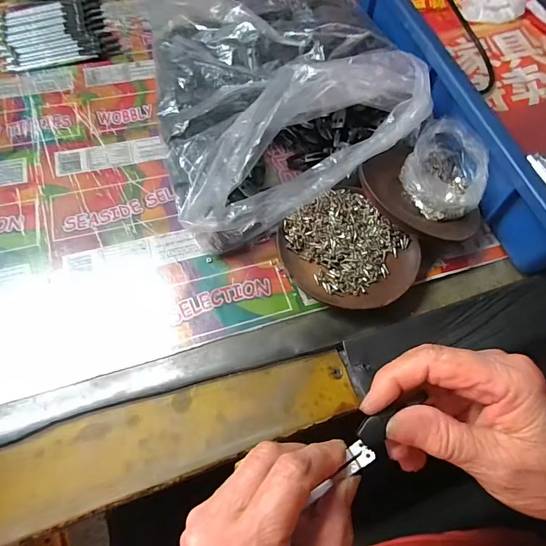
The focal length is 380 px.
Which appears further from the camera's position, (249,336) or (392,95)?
(392,95)

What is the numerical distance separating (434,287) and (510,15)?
1.392 feet

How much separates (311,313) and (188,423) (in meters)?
0.116

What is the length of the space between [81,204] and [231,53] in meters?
0.219

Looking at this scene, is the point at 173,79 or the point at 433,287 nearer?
the point at 433,287

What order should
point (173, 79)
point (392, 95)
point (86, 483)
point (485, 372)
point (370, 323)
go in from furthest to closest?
1. point (173, 79)
2. point (392, 95)
3. point (370, 323)
4. point (86, 483)
5. point (485, 372)

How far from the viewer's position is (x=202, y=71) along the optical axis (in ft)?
1.241

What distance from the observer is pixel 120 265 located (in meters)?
0.312

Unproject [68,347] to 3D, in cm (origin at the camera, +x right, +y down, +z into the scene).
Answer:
(-14.4, 5.3, 27.9)

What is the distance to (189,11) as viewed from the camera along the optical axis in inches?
16.00

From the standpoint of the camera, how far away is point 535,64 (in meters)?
0.443

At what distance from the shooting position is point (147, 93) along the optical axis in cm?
39.9

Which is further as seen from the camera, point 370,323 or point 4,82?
point 4,82

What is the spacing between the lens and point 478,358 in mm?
180

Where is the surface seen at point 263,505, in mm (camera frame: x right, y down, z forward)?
(-3, 97, 161)

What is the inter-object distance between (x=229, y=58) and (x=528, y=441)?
1.355 feet

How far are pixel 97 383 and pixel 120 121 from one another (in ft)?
0.834

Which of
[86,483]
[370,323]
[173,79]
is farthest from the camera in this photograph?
[173,79]

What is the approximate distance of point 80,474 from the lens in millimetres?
245

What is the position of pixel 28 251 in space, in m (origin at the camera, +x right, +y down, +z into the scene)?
(-0.194, -0.017, 0.315)

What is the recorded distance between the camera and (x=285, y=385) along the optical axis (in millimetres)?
270

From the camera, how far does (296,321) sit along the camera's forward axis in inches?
11.40

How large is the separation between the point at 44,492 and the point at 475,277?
0.348 m
